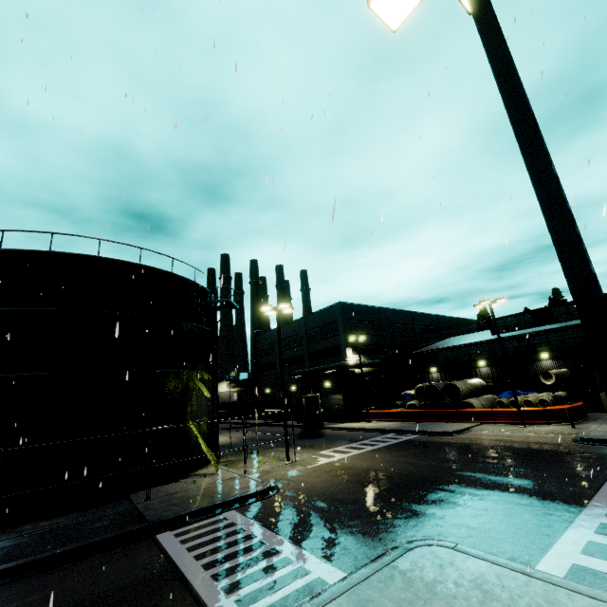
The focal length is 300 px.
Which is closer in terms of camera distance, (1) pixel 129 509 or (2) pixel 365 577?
(2) pixel 365 577

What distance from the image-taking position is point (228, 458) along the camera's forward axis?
22.0m

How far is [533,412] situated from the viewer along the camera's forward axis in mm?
23375

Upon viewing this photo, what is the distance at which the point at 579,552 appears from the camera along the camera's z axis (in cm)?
720

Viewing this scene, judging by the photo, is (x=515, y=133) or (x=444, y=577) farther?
(x=444, y=577)

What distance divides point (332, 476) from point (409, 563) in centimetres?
895

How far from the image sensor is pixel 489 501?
10.6 m

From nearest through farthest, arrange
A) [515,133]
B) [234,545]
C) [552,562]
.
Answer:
[515,133] → [552,562] → [234,545]

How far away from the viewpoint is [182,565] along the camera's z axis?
8.31 meters

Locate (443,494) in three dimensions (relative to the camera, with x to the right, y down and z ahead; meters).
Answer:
(5.34, 7.30, 11.59)

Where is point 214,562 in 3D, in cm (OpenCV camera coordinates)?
(-243, 710, 830)

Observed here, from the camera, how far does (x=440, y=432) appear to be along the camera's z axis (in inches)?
930

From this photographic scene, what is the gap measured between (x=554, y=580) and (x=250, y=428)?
133 feet

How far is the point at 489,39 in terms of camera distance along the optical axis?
3.42 metres

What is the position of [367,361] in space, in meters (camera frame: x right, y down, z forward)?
(8.09, 7.37, 38.34)

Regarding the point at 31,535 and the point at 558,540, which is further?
the point at 31,535

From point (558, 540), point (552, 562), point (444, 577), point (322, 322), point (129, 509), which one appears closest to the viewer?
point (444, 577)

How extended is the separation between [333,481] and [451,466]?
604cm

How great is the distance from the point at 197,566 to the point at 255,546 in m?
1.64

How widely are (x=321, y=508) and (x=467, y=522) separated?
4.89m

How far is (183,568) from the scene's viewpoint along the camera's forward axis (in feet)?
26.8

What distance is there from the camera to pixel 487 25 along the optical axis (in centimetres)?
346

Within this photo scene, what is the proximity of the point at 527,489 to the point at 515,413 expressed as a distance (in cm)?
1562
